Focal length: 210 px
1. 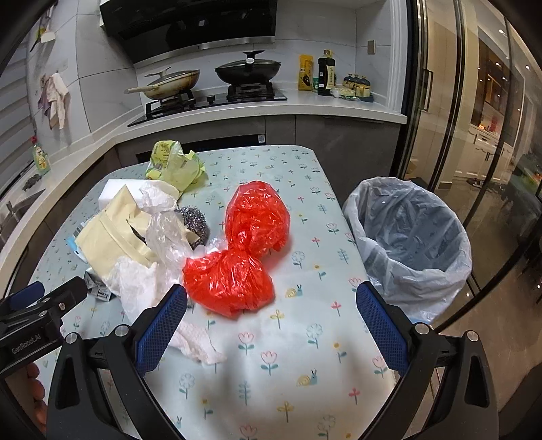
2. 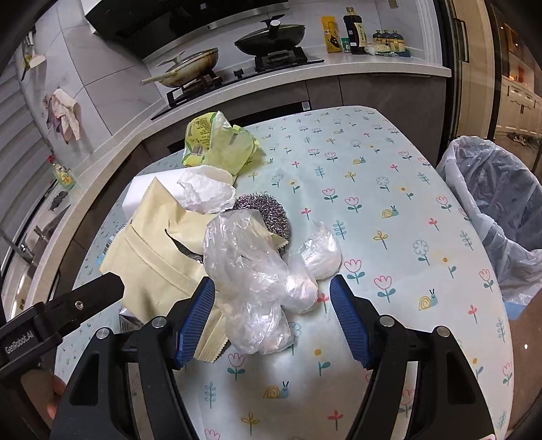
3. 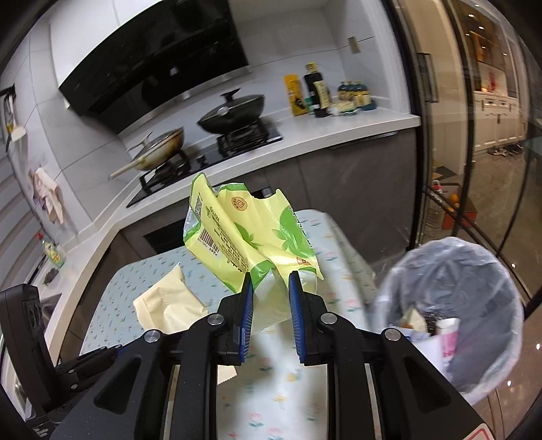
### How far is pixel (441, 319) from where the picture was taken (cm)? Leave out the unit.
31.9

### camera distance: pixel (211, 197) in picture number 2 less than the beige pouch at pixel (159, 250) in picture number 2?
nope

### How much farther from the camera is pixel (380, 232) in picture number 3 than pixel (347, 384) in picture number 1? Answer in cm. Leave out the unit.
76.9

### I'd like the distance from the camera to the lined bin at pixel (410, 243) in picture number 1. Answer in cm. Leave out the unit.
43.5

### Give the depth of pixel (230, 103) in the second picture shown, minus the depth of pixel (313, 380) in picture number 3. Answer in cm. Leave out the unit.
44.7

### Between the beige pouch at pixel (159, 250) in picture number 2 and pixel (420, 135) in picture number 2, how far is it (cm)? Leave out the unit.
101.4

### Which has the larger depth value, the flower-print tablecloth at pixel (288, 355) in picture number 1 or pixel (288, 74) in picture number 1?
pixel (288, 74) in picture number 1

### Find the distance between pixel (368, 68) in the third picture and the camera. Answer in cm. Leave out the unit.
70.4

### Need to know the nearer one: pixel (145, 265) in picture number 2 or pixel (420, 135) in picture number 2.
pixel (145, 265) in picture number 2

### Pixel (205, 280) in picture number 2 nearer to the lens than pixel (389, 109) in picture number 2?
yep

